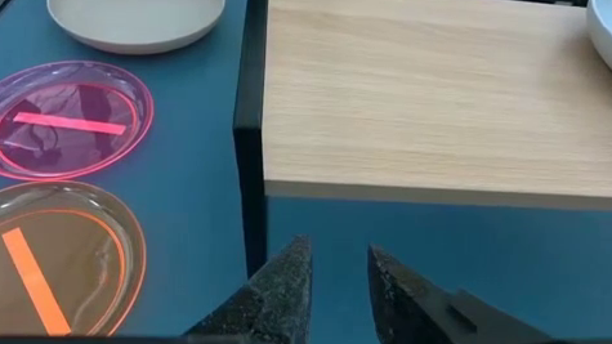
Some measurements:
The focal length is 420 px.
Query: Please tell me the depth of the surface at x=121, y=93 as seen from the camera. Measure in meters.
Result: 0.406
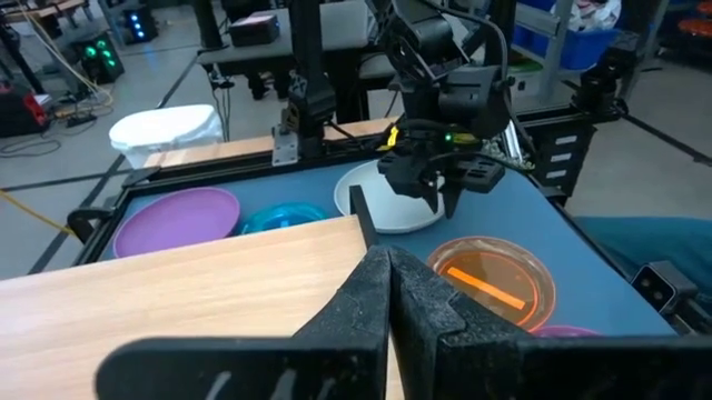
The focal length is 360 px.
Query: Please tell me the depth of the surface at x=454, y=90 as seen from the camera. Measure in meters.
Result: 0.395
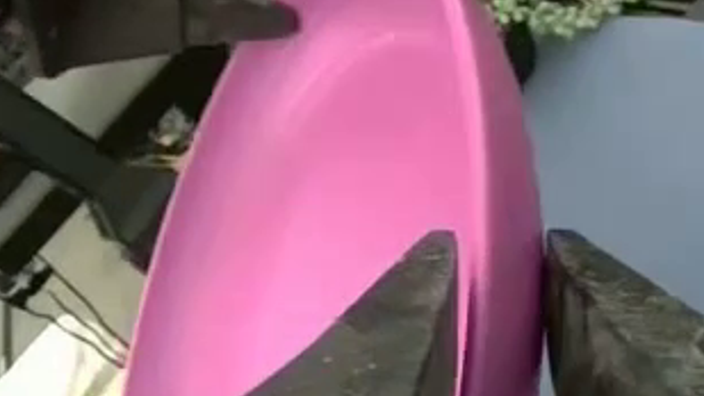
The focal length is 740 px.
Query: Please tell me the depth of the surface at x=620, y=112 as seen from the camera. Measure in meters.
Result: 0.483
